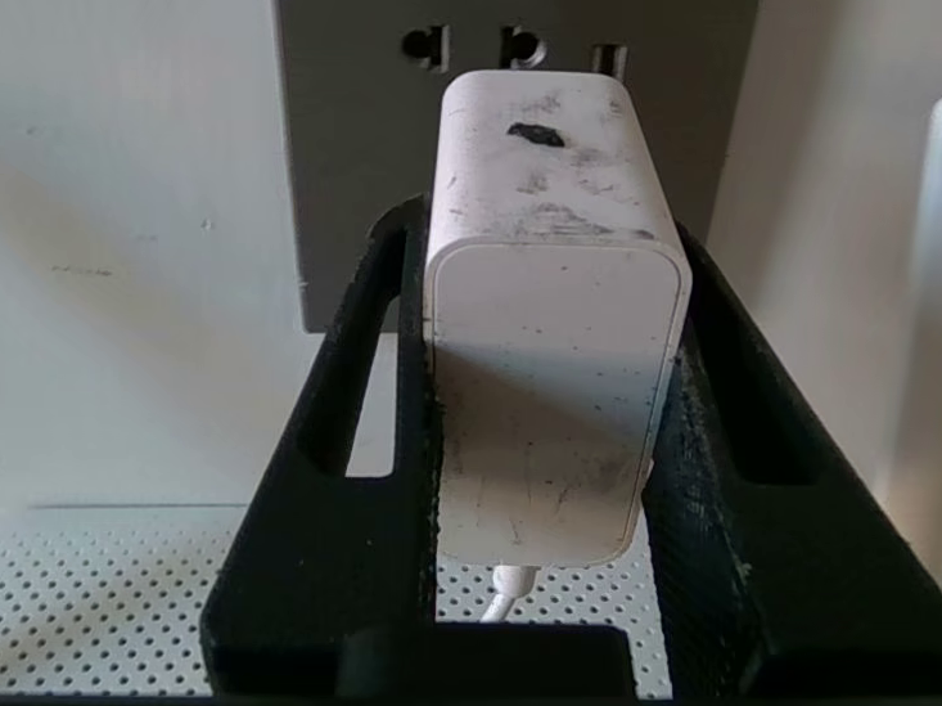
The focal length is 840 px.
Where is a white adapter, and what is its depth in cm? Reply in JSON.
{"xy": [557, 270], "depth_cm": 9.2}
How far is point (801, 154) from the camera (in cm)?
18.0
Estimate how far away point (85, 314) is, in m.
0.19
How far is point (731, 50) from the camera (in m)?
0.16
